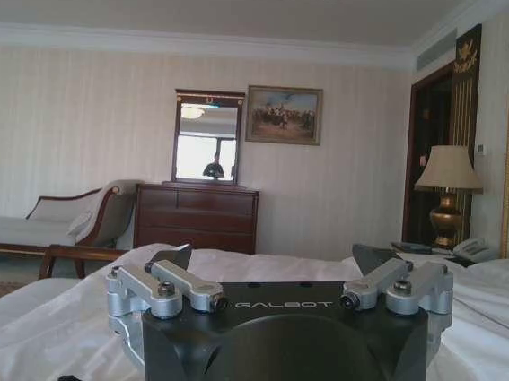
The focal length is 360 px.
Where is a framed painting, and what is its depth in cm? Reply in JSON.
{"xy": [283, 116], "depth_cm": 369.2}
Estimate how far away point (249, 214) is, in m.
3.23
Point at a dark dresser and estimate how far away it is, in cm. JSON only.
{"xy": [203, 215], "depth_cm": 323.5}
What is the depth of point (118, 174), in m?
3.69
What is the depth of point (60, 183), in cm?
369.2
